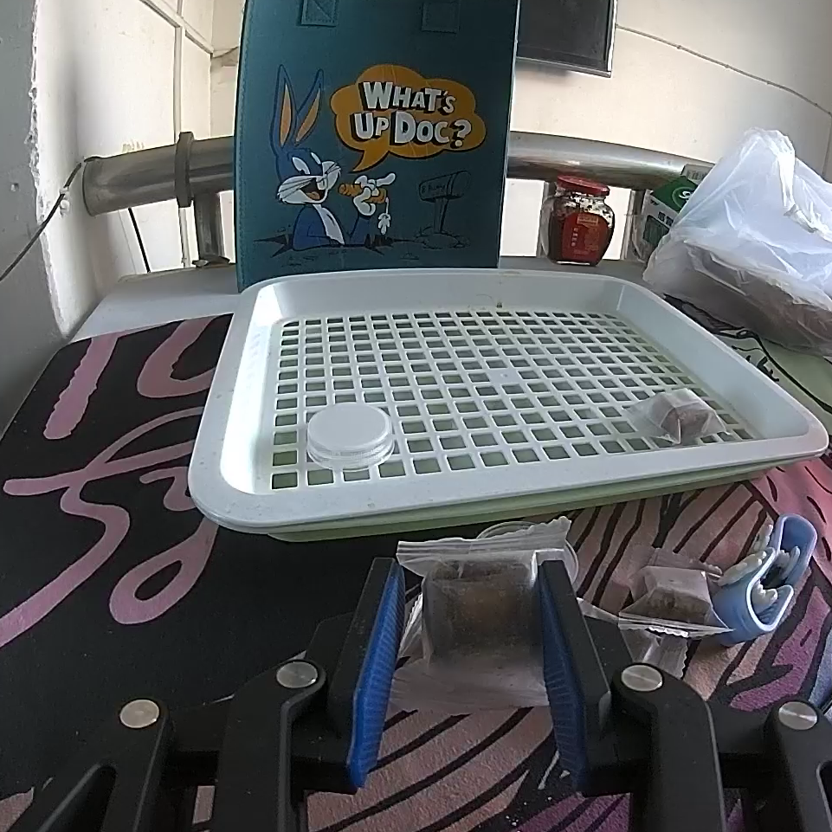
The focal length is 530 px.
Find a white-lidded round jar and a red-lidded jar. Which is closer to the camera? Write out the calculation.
White-lidded round jar: pixel (351, 435), depth ≈ 22.9 cm
Red-lidded jar: pixel (580, 221), depth ≈ 55.6 cm
Comparison: 22.9 < 55.6
Closer: white-lidded round jar
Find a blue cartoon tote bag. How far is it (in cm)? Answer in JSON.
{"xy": [375, 134], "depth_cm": 42.2}
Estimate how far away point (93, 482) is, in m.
0.215
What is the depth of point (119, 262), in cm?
52.4
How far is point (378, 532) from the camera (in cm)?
20.1
